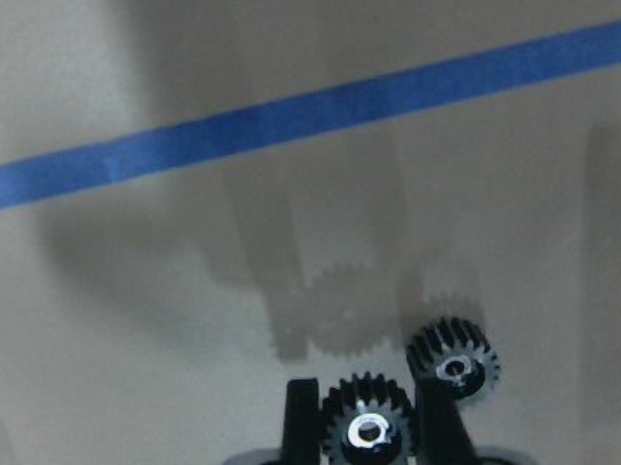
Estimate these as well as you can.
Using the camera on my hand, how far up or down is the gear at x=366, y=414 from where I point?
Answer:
Up 0.6 centimetres.
